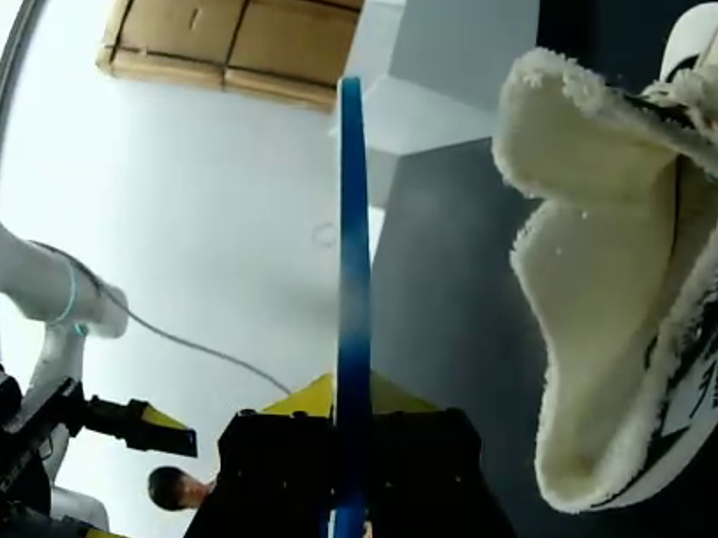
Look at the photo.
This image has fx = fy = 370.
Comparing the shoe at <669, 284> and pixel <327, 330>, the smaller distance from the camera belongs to the shoe at <669, 284>.
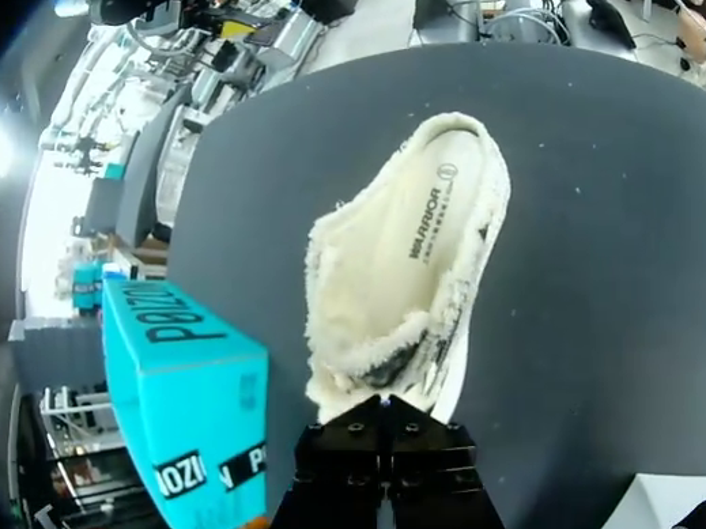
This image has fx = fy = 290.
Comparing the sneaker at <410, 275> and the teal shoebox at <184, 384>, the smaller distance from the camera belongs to the sneaker.
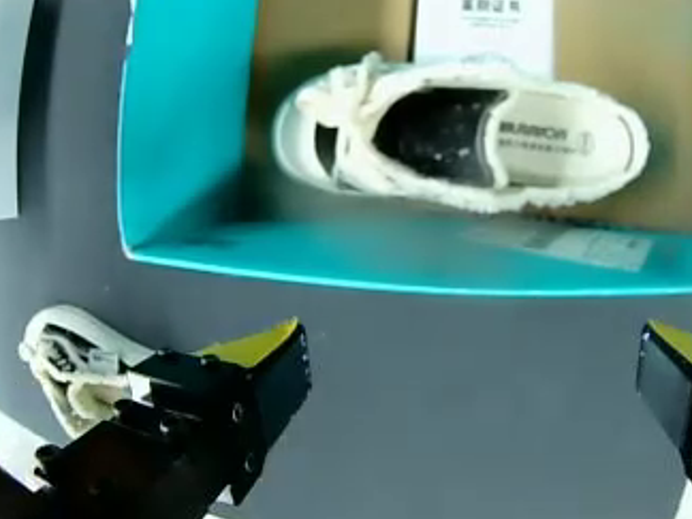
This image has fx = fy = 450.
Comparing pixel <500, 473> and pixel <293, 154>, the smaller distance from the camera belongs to pixel <293, 154>.
